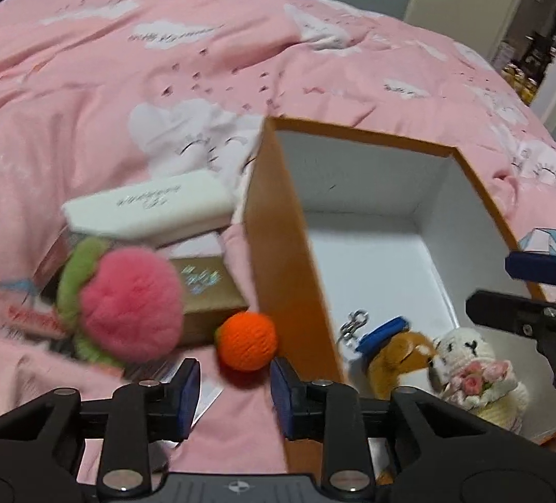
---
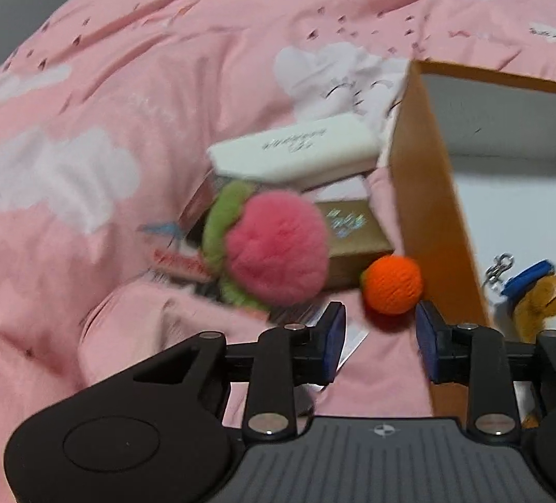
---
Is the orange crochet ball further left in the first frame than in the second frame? Yes.
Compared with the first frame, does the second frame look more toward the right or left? Left.
